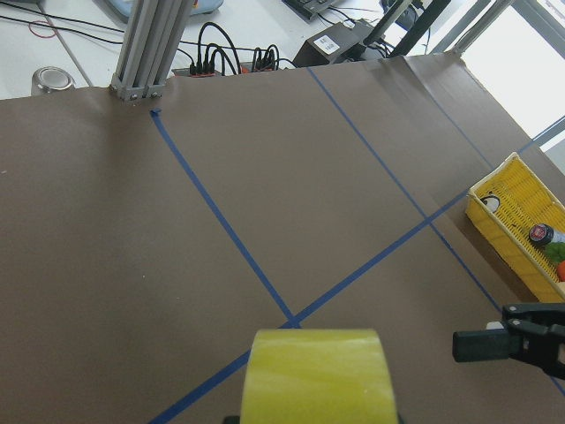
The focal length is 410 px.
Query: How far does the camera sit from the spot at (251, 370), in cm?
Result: approx. 14.7 centimetres
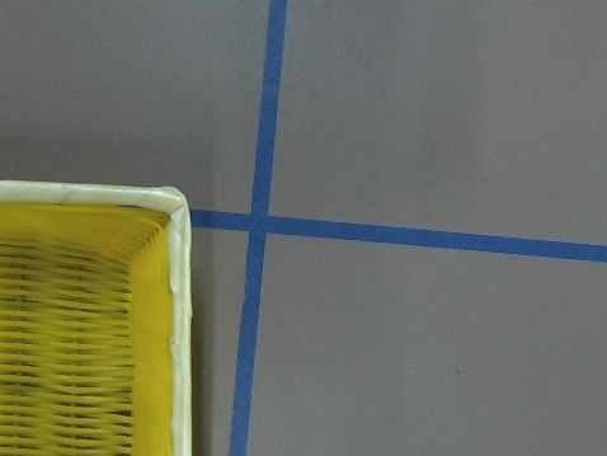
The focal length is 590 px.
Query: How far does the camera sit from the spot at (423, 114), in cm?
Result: approx. 35.4 centimetres
